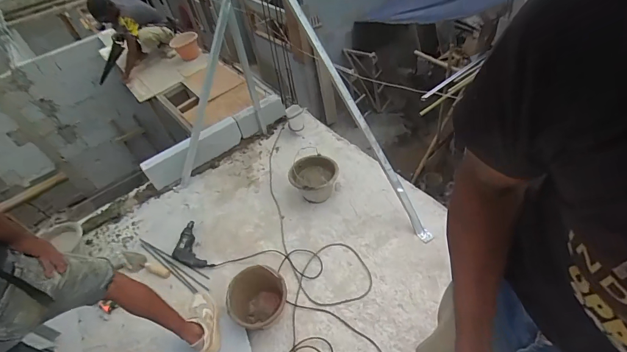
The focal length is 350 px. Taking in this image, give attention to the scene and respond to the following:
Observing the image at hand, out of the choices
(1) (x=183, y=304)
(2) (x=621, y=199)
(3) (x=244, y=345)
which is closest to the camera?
(2) (x=621, y=199)

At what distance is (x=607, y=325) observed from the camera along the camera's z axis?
0.943 feet

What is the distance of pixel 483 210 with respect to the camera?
41.4 centimetres

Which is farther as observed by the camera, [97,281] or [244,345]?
[244,345]

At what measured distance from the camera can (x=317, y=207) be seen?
5.851 feet

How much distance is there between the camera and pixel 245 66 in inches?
83.71

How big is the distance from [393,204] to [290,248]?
0.539 metres

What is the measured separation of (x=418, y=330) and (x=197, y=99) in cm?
218.4

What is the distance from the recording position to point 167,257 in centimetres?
165.5

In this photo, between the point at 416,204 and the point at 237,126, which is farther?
the point at 237,126

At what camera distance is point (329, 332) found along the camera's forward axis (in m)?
1.343

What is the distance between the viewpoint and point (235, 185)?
6.237ft

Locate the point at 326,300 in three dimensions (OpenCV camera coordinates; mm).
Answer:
(54, 517, 1438)

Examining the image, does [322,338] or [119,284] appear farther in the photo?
[322,338]

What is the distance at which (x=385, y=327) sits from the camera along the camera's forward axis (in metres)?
1.341

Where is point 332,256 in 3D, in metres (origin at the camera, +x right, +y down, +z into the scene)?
(0.084, 0.364, 1.573)

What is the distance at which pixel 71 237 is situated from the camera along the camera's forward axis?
1.630m

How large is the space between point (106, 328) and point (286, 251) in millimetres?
799

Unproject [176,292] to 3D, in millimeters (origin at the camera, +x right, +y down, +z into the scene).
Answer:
(-597, 509, 1511)

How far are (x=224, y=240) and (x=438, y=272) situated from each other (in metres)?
0.984

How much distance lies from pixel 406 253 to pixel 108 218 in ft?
5.067

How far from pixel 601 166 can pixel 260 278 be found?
132.1 cm

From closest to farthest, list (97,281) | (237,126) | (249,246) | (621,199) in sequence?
(621,199) < (97,281) < (249,246) < (237,126)
